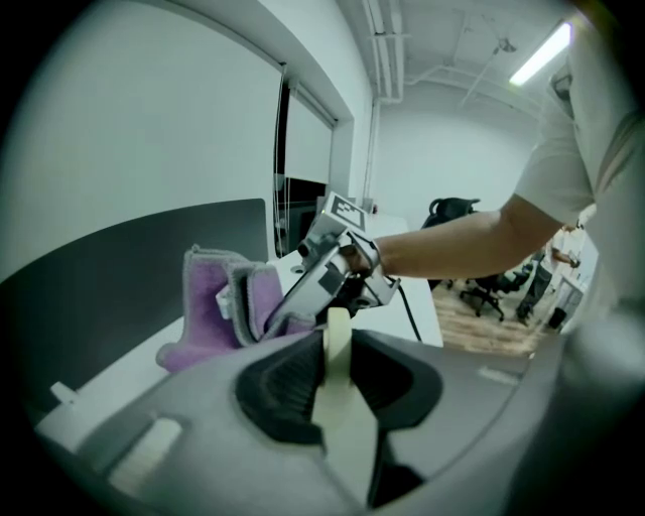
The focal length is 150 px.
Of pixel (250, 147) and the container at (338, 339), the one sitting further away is pixel (250, 147).
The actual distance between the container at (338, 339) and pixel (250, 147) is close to 75.6 centimetres.
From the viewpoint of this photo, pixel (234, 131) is 43.0 centimetres away.
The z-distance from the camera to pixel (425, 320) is 36.1 centimetres.
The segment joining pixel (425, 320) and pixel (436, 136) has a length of 298.6 centimetres.
